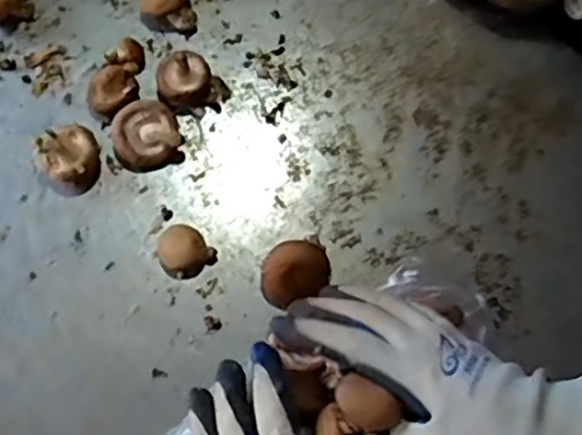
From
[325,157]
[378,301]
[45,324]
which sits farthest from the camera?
[325,157]

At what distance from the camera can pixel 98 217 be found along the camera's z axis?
0.53 m

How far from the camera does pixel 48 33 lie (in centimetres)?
57.1

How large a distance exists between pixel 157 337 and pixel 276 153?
17.6cm

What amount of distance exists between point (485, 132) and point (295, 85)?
16.7 centimetres

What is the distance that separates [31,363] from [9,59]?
256mm

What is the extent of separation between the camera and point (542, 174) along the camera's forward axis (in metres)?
0.58

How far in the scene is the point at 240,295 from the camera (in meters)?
0.53

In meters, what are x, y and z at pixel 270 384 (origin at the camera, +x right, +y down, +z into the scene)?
(-0.013, 0.101, 0.420)

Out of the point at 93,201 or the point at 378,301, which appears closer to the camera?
the point at 378,301

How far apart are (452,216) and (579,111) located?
0.16 m

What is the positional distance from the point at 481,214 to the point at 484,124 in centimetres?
8.1

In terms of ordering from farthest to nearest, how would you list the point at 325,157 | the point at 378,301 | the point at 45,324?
the point at 325,157
the point at 45,324
the point at 378,301

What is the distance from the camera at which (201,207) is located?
540 millimetres

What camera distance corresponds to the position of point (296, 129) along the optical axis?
0.57 m

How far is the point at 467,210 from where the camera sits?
0.56 meters

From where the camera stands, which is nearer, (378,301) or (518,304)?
(378,301)

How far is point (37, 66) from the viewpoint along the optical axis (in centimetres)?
56.2

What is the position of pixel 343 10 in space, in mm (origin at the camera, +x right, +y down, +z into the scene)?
(46, -186, 598)

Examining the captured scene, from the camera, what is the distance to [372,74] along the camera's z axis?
0.59 metres

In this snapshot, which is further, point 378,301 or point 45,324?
point 45,324

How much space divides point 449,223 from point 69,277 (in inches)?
12.01

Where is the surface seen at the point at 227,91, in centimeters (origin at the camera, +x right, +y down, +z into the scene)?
(-5.4, -10.7, 56.7)
